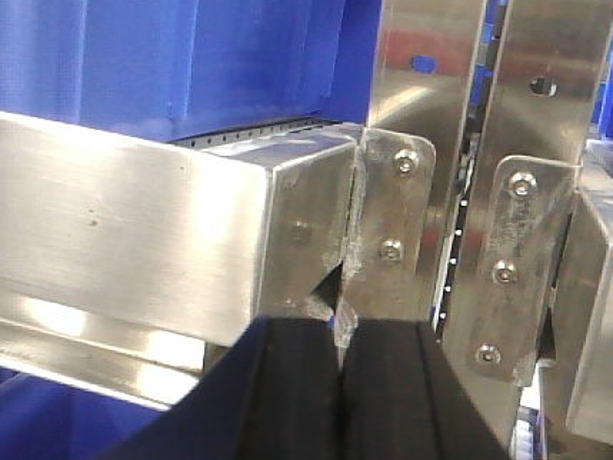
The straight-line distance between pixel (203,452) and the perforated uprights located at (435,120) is 30 cm.
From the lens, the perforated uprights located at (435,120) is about 35 cm away.
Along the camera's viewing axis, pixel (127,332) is 27 cm out.
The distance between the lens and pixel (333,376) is 10 cm.
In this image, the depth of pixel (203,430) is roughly 8 cm.
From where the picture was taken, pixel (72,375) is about 28 cm away.
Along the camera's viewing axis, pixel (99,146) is 24 cm out.
